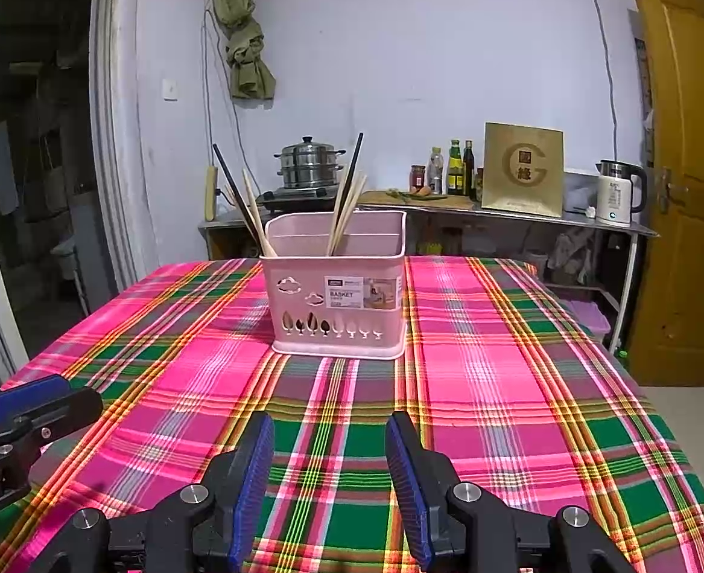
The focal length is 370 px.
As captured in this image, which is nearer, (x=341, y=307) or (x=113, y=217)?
(x=341, y=307)

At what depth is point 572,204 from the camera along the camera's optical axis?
1320mm

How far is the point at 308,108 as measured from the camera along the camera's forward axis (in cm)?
168.5

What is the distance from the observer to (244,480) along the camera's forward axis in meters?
0.076

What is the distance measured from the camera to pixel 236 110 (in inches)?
65.42

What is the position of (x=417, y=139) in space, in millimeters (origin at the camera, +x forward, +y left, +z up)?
(1619, -307, 688)

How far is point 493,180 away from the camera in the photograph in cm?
121.2

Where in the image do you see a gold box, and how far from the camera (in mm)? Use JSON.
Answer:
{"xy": [522, 166], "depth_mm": 1138}

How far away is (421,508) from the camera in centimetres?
7.0

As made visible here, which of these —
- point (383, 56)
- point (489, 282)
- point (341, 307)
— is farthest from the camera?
point (383, 56)

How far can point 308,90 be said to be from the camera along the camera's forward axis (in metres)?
1.651

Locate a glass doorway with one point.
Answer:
[15,166]

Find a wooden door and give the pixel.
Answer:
(703, 177)

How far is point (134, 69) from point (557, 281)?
1919mm

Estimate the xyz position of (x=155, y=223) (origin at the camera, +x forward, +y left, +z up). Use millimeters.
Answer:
(1232, 719, 251)

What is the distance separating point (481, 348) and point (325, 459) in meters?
0.222

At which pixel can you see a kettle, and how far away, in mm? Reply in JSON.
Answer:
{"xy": [618, 194], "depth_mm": 1052}

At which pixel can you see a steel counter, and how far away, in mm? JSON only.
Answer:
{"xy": [510, 214], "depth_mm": 1180}

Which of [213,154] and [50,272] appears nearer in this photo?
[213,154]

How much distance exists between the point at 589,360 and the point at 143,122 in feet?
4.715

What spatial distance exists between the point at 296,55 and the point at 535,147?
1.221 m

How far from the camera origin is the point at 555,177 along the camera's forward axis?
111.9 centimetres
